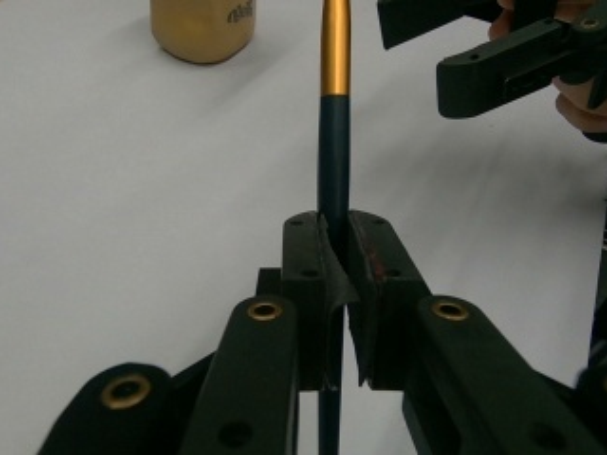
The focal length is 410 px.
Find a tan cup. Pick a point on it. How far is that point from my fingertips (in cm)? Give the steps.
Where the fingertips would meet: pixel (327, 255), depth ≈ 11.4 cm
Tan cup: pixel (202, 27), depth ≈ 29.6 cm
Ahead = object depth - fingertip depth = 29.6 - 11.4 = 18.2 cm
Right of the fingertips ≈ -7.5 cm
Down from the fingertips ≈ -15.2 cm
Distance = √(ahead² + right² + down²) = √(18.2² + (-7.5)² + (-15.2)²) = 24.9 cm
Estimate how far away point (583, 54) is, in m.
0.142
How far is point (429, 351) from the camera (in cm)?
6.4
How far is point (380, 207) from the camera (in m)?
0.245
